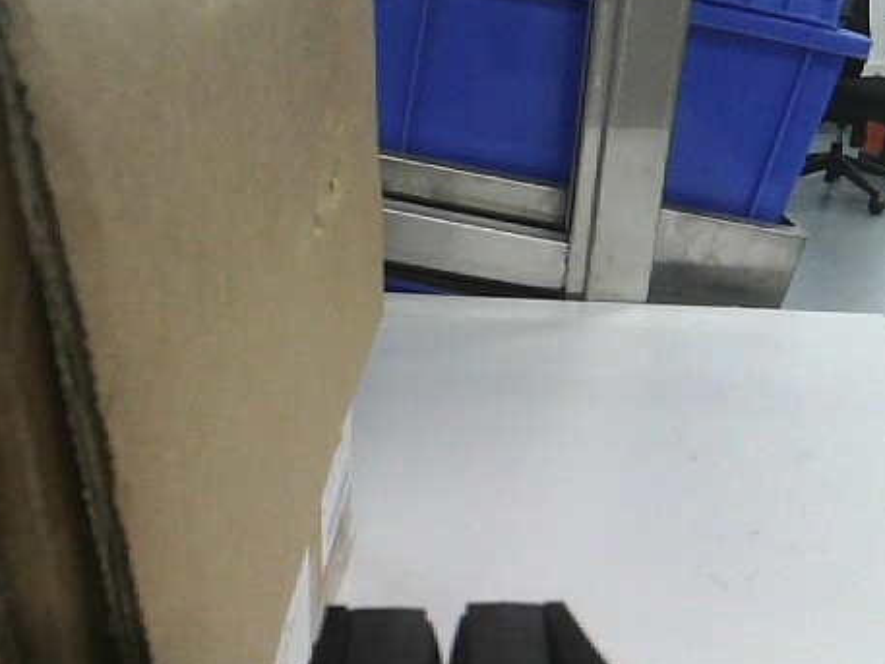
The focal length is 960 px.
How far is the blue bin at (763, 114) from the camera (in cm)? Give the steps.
Actual size ≈ 15.0 cm
Edge pixels: (743, 216), (783, 19)
Size in the image = √((783 − 743)² + (216 − 19)²) = 201 px
Depth = focal length × actual size / size in the image = 960 × 15.0 / 201 = 71.6 cm
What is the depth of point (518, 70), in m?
0.733
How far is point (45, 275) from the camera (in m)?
0.105
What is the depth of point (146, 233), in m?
0.128
